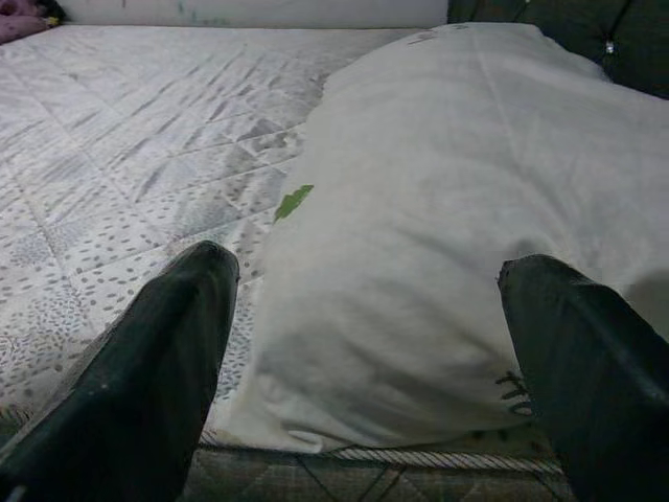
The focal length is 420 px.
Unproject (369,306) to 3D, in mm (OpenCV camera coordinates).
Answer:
(19, 33, 243)

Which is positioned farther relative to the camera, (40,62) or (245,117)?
(40,62)

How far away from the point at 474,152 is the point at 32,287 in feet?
1.351

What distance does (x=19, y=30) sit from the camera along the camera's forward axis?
126.7 cm

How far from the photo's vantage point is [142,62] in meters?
1.061

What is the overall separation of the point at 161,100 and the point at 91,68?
33.4 cm

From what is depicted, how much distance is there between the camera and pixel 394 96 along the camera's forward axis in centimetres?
36.2

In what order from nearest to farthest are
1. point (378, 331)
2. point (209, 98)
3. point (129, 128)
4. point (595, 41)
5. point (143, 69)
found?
point (378, 331) → point (595, 41) → point (129, 128) → point (209, 98) → point (143, 69)

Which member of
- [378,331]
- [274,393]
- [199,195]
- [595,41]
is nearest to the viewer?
[378,331]

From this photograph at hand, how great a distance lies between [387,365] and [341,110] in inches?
10.06

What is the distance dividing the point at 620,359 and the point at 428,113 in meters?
0.281

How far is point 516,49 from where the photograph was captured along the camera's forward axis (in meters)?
0.372

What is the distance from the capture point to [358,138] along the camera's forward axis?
0.340 meters

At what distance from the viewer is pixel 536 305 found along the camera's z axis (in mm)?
87

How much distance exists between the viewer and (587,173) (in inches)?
8.97

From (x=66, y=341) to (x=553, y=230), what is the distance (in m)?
0.374

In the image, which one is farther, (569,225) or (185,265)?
(569,225)

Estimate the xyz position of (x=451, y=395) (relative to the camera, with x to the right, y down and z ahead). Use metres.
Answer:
(0.065, 0.082, 0.241)

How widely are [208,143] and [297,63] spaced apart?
1.584 feet

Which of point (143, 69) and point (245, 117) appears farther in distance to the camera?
point (143, 69)

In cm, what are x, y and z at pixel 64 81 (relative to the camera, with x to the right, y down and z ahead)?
(-59.4, -36.8, 93.4)

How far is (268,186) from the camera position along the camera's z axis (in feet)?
1.869

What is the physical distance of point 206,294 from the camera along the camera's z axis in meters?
0.078
